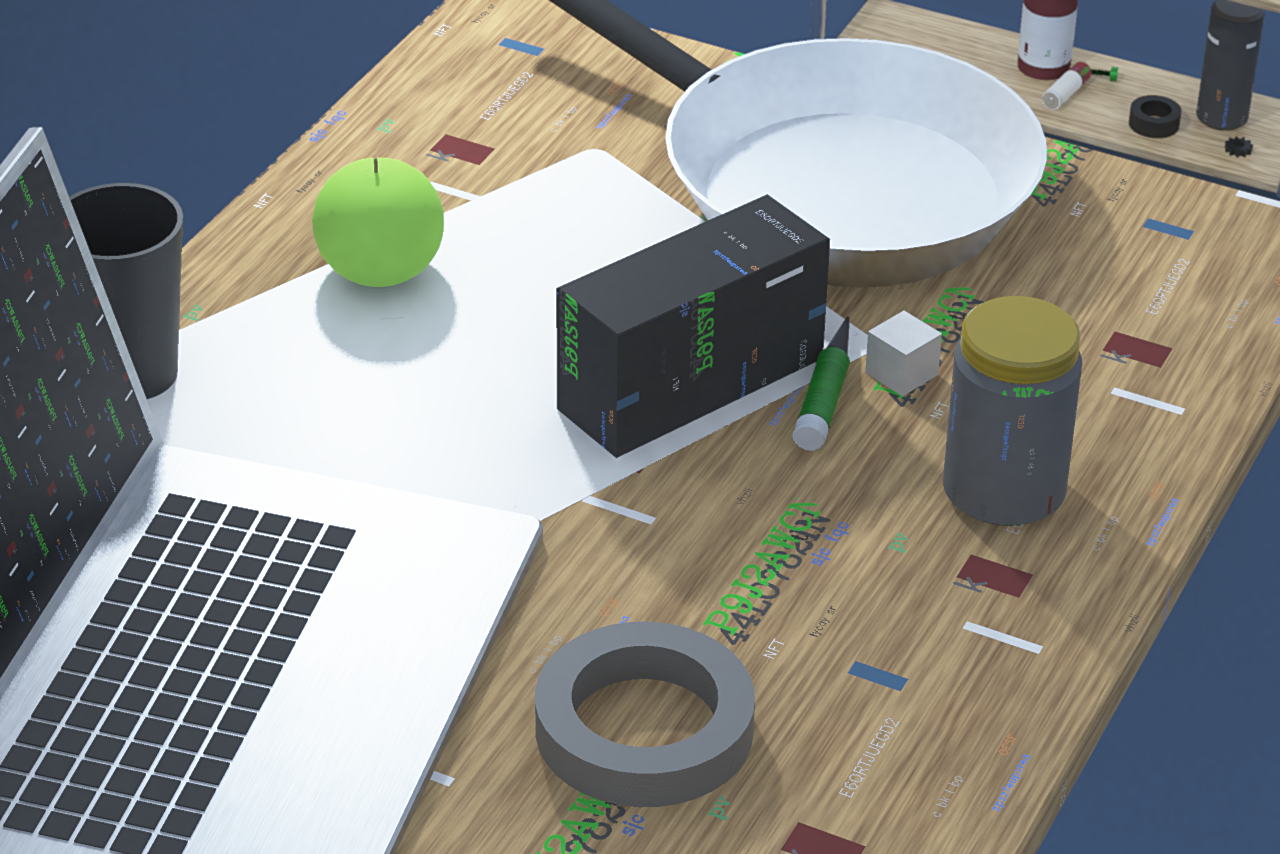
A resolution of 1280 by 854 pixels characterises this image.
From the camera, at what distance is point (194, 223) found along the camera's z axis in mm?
3138

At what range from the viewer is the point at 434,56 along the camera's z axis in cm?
218.7

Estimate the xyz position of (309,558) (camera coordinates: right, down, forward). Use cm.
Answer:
(-18.1, 7.2, 176.3)

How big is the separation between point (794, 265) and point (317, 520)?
314 millimetres

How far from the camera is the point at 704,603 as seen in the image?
1757 millimetres

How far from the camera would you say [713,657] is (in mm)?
1688

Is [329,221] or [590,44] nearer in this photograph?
[329,221]

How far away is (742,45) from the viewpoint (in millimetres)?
3404

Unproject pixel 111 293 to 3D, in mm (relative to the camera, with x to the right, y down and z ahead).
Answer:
(-300, -76, 1827)

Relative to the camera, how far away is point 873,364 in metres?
1.91

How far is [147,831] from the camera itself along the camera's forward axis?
160.1 centimetres

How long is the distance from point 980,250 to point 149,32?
1.61 m

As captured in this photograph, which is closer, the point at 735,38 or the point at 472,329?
the point at 472,329

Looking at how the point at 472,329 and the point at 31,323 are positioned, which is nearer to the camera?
the point at 31,323

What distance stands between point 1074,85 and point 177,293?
163.4 centimetres

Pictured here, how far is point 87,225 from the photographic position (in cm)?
187.1

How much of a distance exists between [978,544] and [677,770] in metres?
0.27
